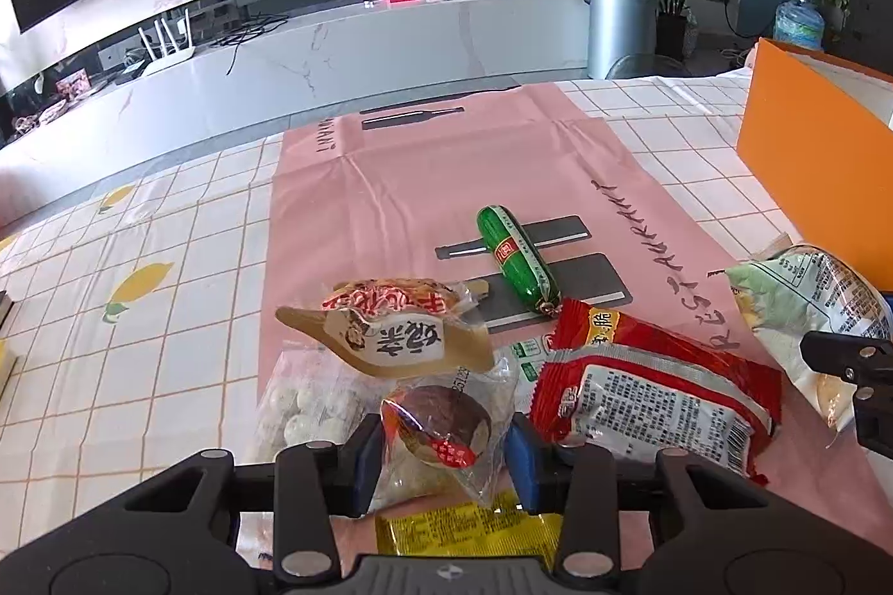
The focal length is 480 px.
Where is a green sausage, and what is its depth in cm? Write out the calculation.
Location: (505, 240)
Edges: (502, 273), (536, 251)
Span in the image = sqrt((536 - 502)**2 + (273 - 251)**2) = 40 px
Physical span ~ 2.2 cm
Depth = focal length * physical span / span in the image = 480 * 2.2 / 40 = 26.4 cm
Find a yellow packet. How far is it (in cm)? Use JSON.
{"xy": [466, 529], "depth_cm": 16.6}
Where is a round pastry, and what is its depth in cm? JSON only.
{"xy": [445, 427], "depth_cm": 14.2}
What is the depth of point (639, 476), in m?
0.090
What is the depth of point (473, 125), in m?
0.410
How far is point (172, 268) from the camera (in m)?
0.310
